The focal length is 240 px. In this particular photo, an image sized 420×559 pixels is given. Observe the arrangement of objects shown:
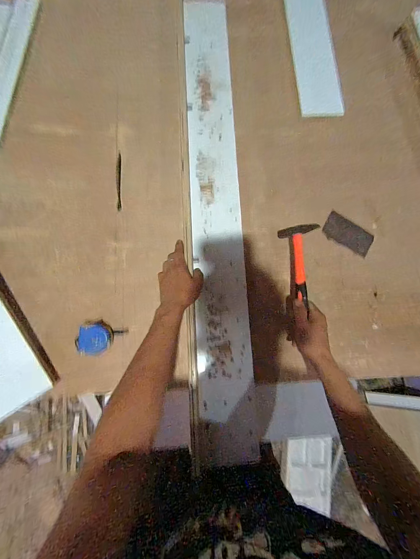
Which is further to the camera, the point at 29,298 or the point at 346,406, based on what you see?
the point at 29,298

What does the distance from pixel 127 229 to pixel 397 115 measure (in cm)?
79.9

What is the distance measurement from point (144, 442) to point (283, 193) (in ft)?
2.016

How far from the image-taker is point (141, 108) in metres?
0.641

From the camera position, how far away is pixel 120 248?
0.585 m

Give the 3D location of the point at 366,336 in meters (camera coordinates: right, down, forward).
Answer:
(0.379, 0.138, 0.590)

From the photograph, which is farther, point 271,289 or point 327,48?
point 327,48

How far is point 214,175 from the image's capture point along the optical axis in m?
0.605

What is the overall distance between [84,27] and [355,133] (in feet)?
2.666

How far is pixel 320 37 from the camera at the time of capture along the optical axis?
2.347ft

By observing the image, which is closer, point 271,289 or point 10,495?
point 271,289

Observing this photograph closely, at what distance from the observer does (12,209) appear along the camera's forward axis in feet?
1.874

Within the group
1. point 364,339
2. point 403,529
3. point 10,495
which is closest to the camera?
point 403,529

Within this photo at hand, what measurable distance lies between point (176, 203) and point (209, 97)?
0.312 metres

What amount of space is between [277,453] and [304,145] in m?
1.353

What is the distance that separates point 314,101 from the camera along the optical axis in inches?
27.69

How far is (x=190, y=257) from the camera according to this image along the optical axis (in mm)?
553

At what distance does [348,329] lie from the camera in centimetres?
58.9

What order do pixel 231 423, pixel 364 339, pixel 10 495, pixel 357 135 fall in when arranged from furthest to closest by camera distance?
1. pixel 10 495
2. pixel 357 135
3. pixel 364 339
4. pixel 231 423

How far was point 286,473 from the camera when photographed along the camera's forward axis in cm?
118.5

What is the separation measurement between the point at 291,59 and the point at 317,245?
541 millimetres

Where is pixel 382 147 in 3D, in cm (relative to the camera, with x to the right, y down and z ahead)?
(48.5, -37.2, 67.3)

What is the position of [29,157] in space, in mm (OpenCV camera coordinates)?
(-448, -303, 593)
